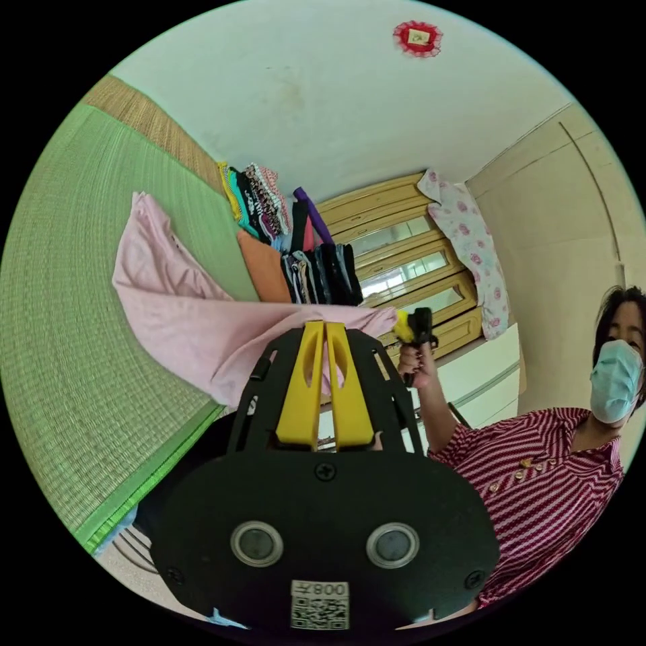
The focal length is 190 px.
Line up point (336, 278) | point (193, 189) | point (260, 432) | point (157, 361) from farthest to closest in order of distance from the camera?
1. point (336, 278)
2. point (193, 189)
3. point (157, 361)
4. point (260, 432)

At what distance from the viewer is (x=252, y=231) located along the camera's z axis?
0.731 m

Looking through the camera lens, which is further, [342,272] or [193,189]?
[342,272]

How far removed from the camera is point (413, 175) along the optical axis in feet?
3.983

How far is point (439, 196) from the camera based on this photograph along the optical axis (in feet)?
3.880

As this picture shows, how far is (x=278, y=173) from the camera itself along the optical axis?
83.2 centimetres

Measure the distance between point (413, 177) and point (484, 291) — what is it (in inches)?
45.61

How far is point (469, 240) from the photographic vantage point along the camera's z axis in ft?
3.987

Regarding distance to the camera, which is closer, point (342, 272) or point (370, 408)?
point (370, 408)

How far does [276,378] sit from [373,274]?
1.463 metres

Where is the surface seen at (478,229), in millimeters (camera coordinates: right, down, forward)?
(1356, -888, 1197)

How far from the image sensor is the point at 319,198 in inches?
50.58

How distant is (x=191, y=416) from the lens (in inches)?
7.66

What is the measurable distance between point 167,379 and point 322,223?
3.793 ft

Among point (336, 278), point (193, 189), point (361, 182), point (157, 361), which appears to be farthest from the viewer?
point (361, 182)

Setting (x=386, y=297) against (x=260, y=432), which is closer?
(x=260, y=432)

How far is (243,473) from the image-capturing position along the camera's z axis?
45 millimetres

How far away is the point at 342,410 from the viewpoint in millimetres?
70

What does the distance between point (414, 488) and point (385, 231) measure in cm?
162.5

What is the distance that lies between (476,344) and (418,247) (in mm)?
1059

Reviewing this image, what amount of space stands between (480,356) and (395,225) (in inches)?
56.72

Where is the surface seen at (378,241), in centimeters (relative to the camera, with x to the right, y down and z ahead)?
(42.4, -69.6, 137.6)

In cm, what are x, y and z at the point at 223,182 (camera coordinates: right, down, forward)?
(-43.7, -62.7, 58.8)
